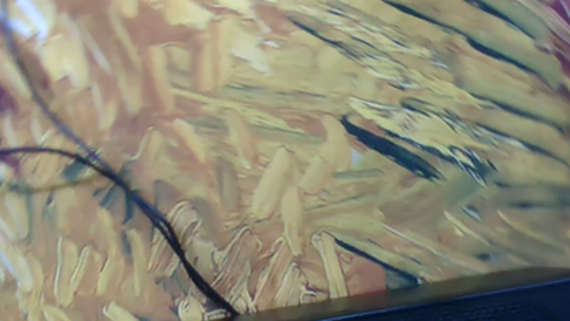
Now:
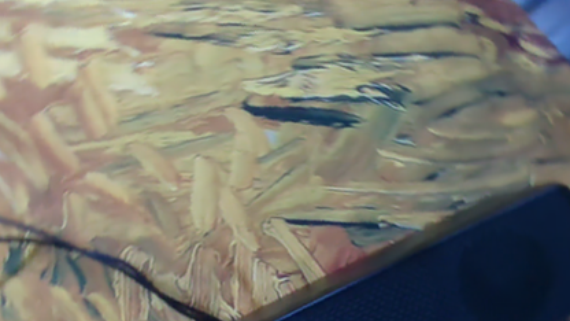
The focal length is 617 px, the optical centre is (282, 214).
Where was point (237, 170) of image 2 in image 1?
[311, 175]
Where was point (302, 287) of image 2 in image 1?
[323, 300]
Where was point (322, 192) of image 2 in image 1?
[378, 228]
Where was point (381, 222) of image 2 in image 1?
[420, 279]
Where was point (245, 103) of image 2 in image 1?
[345, 117]
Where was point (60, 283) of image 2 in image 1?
[109, 207]
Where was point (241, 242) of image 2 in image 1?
[287, 242]
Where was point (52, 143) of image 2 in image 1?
[158, 77]
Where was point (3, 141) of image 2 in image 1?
[113, 56]
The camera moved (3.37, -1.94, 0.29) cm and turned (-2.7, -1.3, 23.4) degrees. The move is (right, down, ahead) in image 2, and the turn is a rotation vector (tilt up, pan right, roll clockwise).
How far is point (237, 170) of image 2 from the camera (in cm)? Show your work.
Match in image 1: (311, 175)
Lens distortion: small
Without the rotation = (311, 175) rotated by (2.7, 1.3, -23.4) degrees = (301, 135)
Disparity in x = 301 - 237 = 64 px
Pixels from centre = 301 - 282 = 19 px
Depth = (focal length * move right - pixels from centre * move ahead) / disparity = (617 * 3.37 - 19 * 0.29) / 64 = (2079.29 - 5.51) / 64 = 2073.78 / 64 = 32.4 cm
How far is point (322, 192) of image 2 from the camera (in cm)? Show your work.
Match in image 1: (378, 228)
Lens distortion: small
Without the rotation = (378, 228) rotated by (2.7, 1.3, -23.4) degrees = (384, 157)
Disparity in x = 384 - 322 = 62 px
Pixels from centre = 384 - 282 = 102 px
Depth = (focal length * move right - pixels from centre * move ahead) / disparity = (617 * 3.37 - 102 * 0.29) / 62 = (2079.29 - 29.58) / 62 = 2049.71 / 62 = 33.1 cm
